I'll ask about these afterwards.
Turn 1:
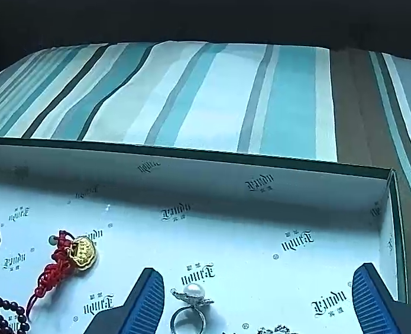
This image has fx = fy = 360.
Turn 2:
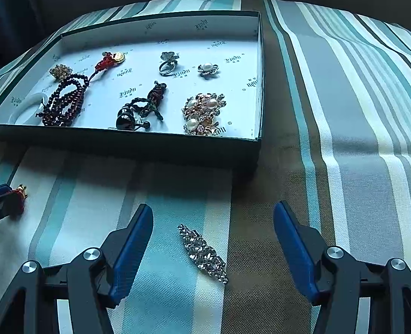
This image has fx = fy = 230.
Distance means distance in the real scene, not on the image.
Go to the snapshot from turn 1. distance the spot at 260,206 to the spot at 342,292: 7.3 centimetres.
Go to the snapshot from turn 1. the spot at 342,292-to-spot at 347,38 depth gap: 42.6 centimetres.
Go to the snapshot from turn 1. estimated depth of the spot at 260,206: 21.8 centimetres.
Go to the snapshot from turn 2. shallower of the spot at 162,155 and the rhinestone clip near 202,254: The rhinestone clip near 202,254.
